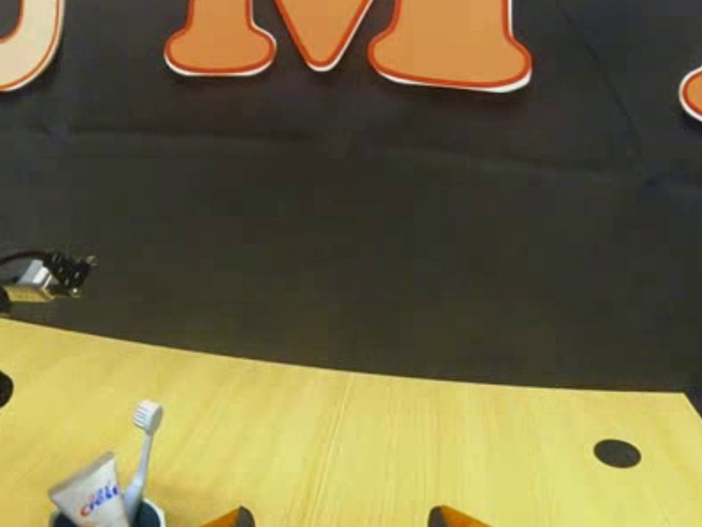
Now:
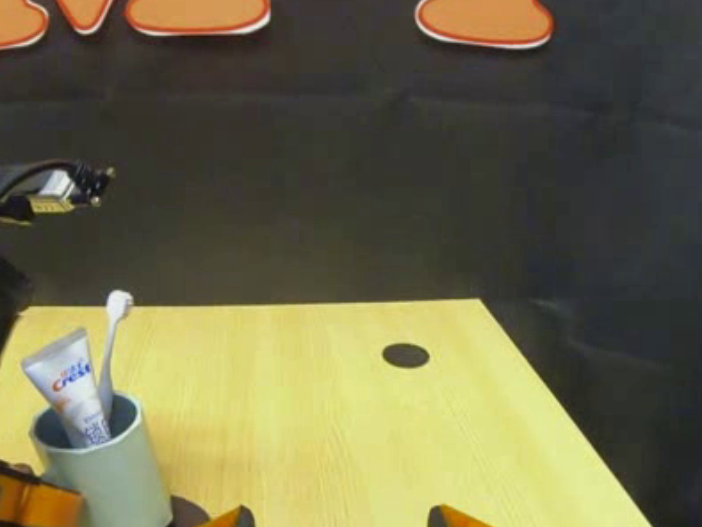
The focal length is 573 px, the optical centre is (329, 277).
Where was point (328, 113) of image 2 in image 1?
[580, 188]
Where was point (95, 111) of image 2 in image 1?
[317, 157]
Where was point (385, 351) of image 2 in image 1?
[596, 447]
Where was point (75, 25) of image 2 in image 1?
[308, 60]
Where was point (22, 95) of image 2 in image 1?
[235, 129]
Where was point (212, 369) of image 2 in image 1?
[420, 456]
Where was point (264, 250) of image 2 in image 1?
[486, 327]
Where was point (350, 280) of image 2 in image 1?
[568, 367]
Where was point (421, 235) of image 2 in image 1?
[649, 327]
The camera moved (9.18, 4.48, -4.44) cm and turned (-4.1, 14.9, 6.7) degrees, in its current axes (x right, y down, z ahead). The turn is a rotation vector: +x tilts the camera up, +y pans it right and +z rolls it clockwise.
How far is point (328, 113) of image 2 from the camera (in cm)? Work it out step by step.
Same point in image 1: (580, 188)
Lens distortion: too large to triangulate
Depth by eye ~ 60.2 cm
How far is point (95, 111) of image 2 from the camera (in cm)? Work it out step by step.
Same point in image 1: (317, 157)
Lens distortion: too large to triangulate
Depth by eye ~ 57.8 cm
